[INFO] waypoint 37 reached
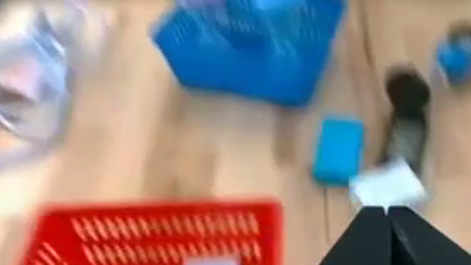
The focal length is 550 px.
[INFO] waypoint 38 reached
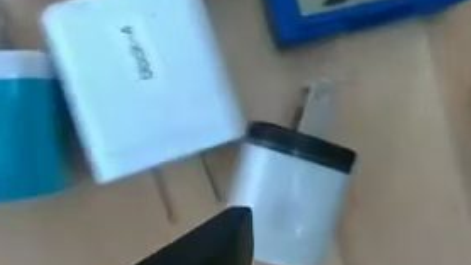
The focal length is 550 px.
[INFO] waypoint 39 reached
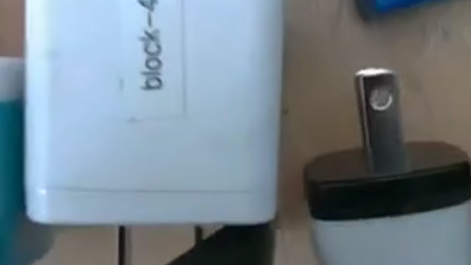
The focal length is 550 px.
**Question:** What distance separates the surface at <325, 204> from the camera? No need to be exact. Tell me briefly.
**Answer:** It's about 87 mm away.

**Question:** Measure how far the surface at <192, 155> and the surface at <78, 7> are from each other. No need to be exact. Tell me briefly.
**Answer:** They're about 26 mm apart.

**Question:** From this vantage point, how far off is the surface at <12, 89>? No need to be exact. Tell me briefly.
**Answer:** It's roughly 85 mm from the lens.

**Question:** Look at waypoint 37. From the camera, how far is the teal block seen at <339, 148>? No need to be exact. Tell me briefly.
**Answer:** 434 mm.

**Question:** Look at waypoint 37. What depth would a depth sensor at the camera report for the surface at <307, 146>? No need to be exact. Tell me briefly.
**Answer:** It's roughly 458 mm from the lens.

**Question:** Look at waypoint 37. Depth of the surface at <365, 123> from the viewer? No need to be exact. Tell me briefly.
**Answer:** Somewhere near 470 mm.

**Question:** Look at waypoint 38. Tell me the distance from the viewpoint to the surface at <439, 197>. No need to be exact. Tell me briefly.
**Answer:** Depth: 169 mm.

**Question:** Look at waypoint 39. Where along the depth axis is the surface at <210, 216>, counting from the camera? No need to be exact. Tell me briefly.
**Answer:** The camera is 84 mm from the surface at <210, 216>.

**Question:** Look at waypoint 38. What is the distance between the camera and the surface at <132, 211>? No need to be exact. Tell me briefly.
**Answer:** Maybe 162 mm.

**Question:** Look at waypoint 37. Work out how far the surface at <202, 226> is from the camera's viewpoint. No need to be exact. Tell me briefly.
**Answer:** Somewhere near 367 mm.

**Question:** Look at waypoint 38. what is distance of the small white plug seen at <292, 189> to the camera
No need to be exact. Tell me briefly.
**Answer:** The camera is 137 mm from the small white plug seen at <292, 189>.

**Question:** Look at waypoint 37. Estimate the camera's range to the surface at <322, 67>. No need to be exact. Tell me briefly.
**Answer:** Approximately 491 mm.

